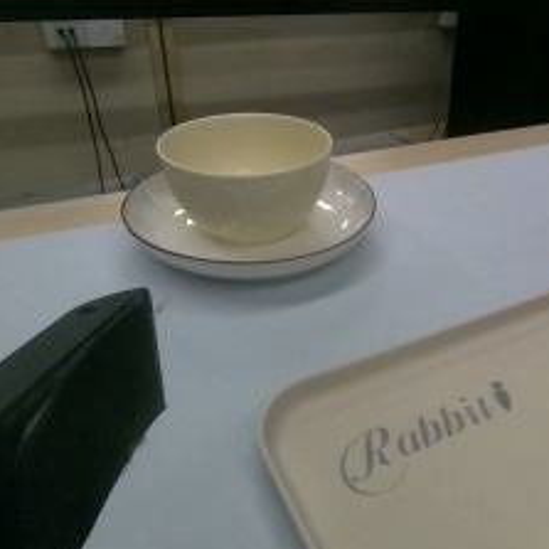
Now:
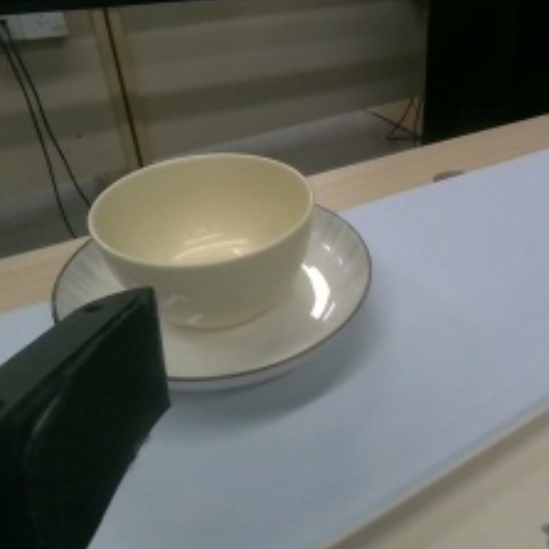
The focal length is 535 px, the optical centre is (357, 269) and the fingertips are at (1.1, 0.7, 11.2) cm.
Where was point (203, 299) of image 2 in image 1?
[238, 209]
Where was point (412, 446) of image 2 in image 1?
[394, 331]
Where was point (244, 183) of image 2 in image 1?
[276, 136]
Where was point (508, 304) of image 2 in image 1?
[490, 248]
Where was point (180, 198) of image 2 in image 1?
[224, 145]
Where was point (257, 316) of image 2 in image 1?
[277, 239]
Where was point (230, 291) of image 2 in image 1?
[258, 209]
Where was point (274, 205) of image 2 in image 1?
[299, 154]
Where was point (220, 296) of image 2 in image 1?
[250, 211]
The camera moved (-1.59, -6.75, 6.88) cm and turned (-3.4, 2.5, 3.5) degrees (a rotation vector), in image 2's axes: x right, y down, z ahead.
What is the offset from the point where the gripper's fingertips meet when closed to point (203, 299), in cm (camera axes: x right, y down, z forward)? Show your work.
Same point in image 1: (238, 209)
Lens distortion: small
With the camera's turn undone = (238, 209) rotated by (3.4, -2.5, -3.5) degrees = (208, 184)
Shift in y = 184 - 299 = -115 px
Pixels from centre = 184 - 269 = -85 px
Depth = (focal length · move down - pixels from centre · move ahead) / shift = (535 · (-6.75) - (-85) · 6.88) / (-115) = (-3611.25 - (-584.8)) / (-115) = -3026.45 / (-115) = 26.3 cm
Right of the camera = (x - centre x) · depth / focal length = (203 - 357) · 26.3 / 535 = -7.6 cm
Down from the camera = (y - centre y) · depth / focal length = (299 - 269) · 26.3 / 535 = 1.5 cm
From the fingertips = (right, down, depth) - fingertips = (-7.6, 1.5, 26.3) - (1.1, 0.7, 11.2) = (-8.7, 0.8, 15.1) cm
Between the fingers? no
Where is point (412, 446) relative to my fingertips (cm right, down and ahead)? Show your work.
Same point in image 1: (394, 331)
Lens distortion: small
With the camera's turn undone = (394, 331) rotated by (3.4, -2.5, -3.5) degrees = (373, 297)
Shift in y = 297 - 446 = -149 px
Pixels from centre = 297 - 269 = 28 px
Depth = (focal length · move down - pixels from centre · move ahead) / shift = (535 · (-6.75) - 28 · 6.88) / (-149) = (-3611.25 - 192.64) / (-149) = -3803.89 / (-149) = 25.5 cm
Right of the camera = (x - centre x) · depth / focal length = (412 - 357) · 25.5 / 535 = 2.6 cm
Down from the camera = (y - centre y) · depth / focal length = (446 - 269) · 25.5 / 535 = 8.4 cm
From the fingertips = (right, down, depth) - fingertips = (2.6, 8.4, 25.5) - (1.1, 0.7, 11.2) = (1.5, 7.7, 14.3) cm
Between the fingers? no
